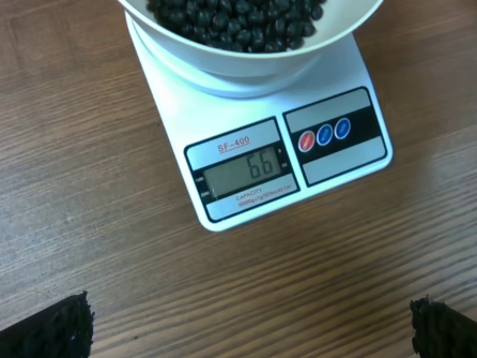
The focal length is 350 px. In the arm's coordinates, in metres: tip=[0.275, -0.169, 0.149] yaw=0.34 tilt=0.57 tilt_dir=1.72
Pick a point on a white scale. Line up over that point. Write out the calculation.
White scale: at (267, 149)
Going straight down, the gripper lands at: (232, 261)
Offset right in the picture: about 0.022 m
Offset up in the picture: about 0.078 m
Picture right, in the arm's axes = (cos(yaw), sin(yaw)) = (cos(0.34), sin(0.34)) = (0.943, 0.333)
Picture up, in the arm's axes = (-sin(yaw), cos(yaw)) = (-0.333, 0.943)
Move = offset right * picture right + offset up * picture up = 0.022 * (0.943, 0.333) + 0.078 * (-0.333, 0.943) = (-0.005, 0.081) m
Goal = tip + move = (0.275, -0.169) + (-0.005, 0.081) = (0.270, -0.088) m
Length of the move = sqrt((-0.005)^2 + 0.081^2) = 0.081 m
Already lined up (within 0.02 m)? 0.081 >= 0.02, so no
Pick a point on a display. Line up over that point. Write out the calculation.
Display: at (254, 167)
Going straight down, the gripper lands at: (232, 261)
Offset right in the picture: about 0.014 m
Offset up in the picture: about 0.065 m
Picture right, in the arm's axes = (cos(yaw), sin(yaw)) = (cos(0.34), sin(0.34)) = (0.943, 0.333)
Picture up, in the arm's axes = (-sin(yaw), cos(yaw)) = (-0.333, 0.943)
Move = offset right * picture right + offset up * picture up = 0.014 * (0.943, 0.333) + 0.065 * (-0.333, 0.943) = (-0.008, 0.066) m
Goal = tip + move = (0.275, -0.169) + (-0.008, 0.066) = (0.267, -0.103) m
Length of the move = sqrt((-0.008)^2 + 0.066^2) = 0.066 m
Already lined up (within 0.02 m)? 0.066 >= 0.02, so no
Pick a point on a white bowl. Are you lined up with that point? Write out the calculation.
White bowl: at (182, 46)
Going straight down, the gripper lands at: (232, 261)
Offset right in the picture: about -0.030 m
Offset up in the picture: about 0.108 m
Picture right, in the arm's axes = (cos(yaw), sin(yaw)) = (cos(0.34), sin(0.34)) = (0.943, 0.333)
Picture up, in the arm's axes = (-sin(yaw), cos(yaw)) = (-0.333, 0.943)
Move = offset right * picture right + offset up * picture up = -0.030 * (0.943, 0.333) + 0.108 * (-0.333, 0.943) = (-0.064, 0.092) m
Goal = tip + move = (0.275, -0.169) + (-0.064, 0.092) = (0.211, -0.077) m
Length of the move = sqrt((-0.064)^2 + 0.092^2) = 0.112 m
Lined up (within 0.02 m)? 0.112 >= 0.02, so no
